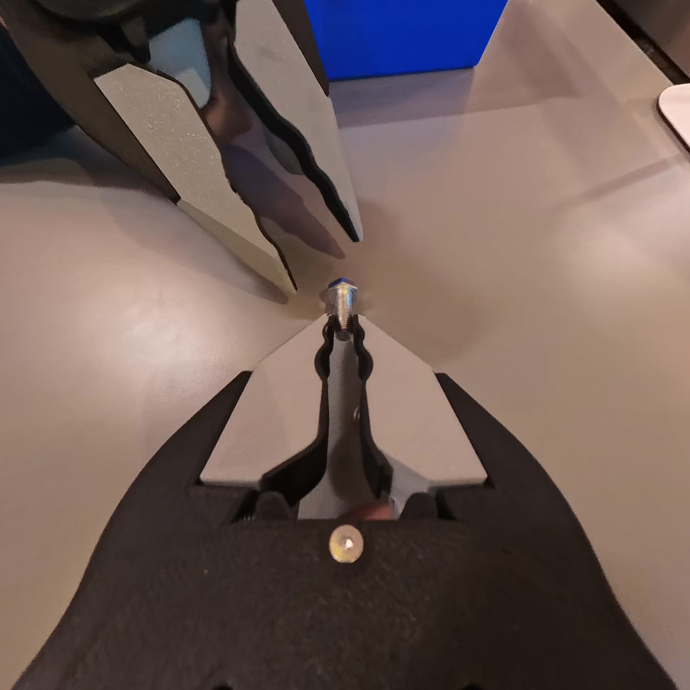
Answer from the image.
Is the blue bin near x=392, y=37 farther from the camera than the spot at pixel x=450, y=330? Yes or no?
yes
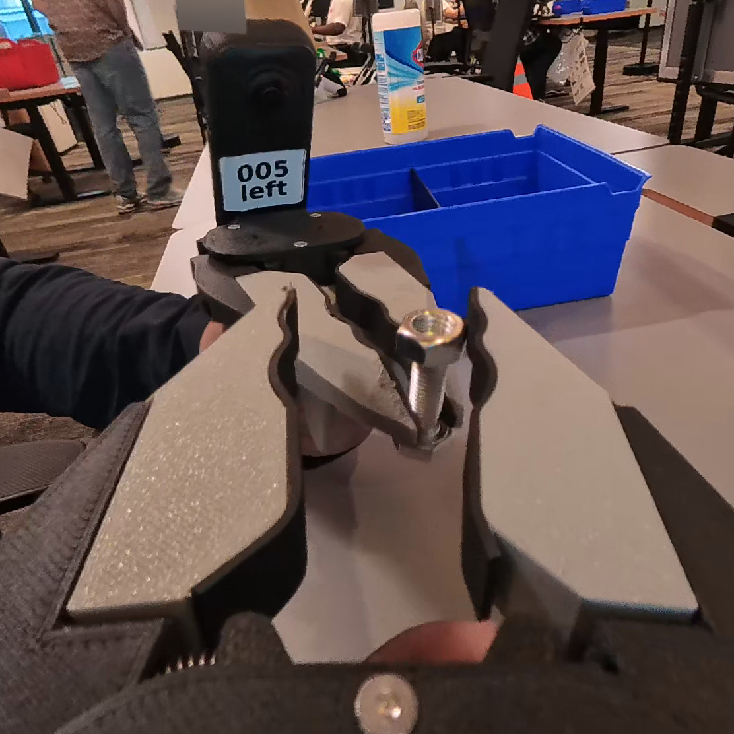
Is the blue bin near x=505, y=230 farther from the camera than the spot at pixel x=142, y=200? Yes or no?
no
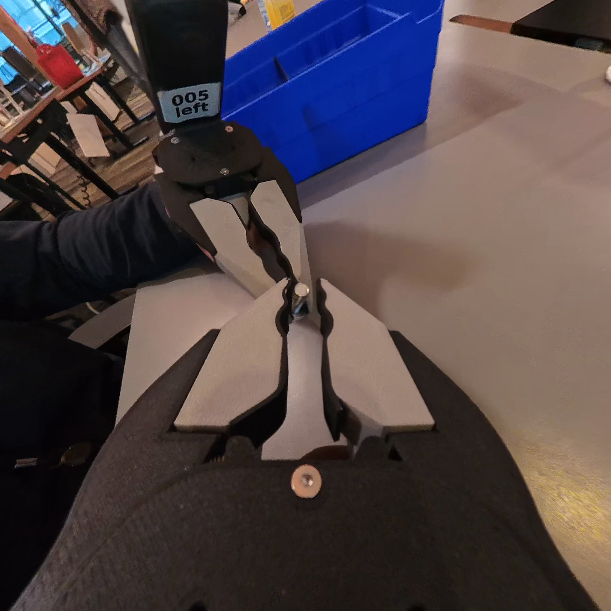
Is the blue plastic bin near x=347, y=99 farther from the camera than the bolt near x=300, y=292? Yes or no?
yes
